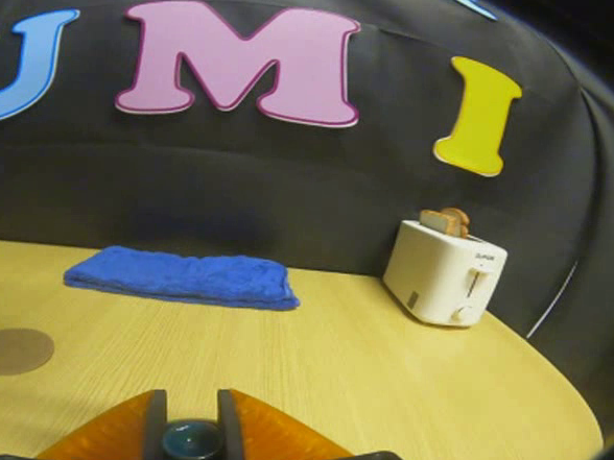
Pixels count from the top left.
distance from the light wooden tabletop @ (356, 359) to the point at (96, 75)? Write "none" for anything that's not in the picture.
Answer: 24.9 inches
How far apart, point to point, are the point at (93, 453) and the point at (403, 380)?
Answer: 14.8 inches
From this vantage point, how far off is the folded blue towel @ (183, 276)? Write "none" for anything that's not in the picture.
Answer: 19.8 inches
